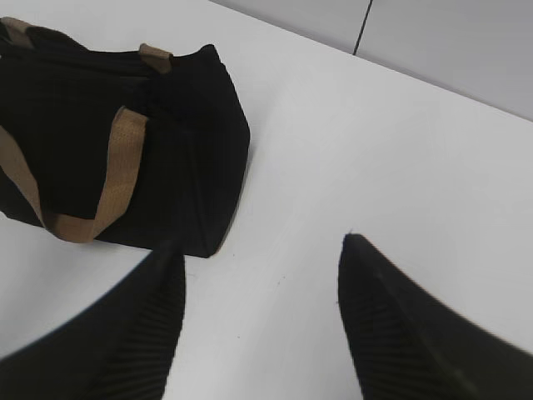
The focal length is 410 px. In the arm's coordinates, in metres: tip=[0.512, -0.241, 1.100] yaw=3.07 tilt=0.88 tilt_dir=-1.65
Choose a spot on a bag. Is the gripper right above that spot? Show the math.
Bag: at (126, 142)
Where the gripper would land: (259, 350)
Offset right in the picture ~ -0.101 m
Offset up in the picture ~ 0.137 m
Picture right, in the arm's axes = (cos(yaw), sin(yaw)) = (cos(3.07), sin(3.07)) = (-0.997, 0.072)
Picture up, in the arm's axes = (-sin(yaw), cos(yaw)) = (-0.072, -0.997)
Move = offset right * picture right + offset up * picture up = -0.101 * (-0.997, 0.072) + 0.137 * (-0.072, -0.997) = (0.091, -0.144) m
New position = tip + move = (0.512, -0.241) + (0.091, -0.144) = (0.603, -0.385) m
Distance to move = sqrt(0.091**2 + (-0.144)**2) = 0.170 m
Lined up (within 0.02 m)? 0.170 >= 0.02, so no
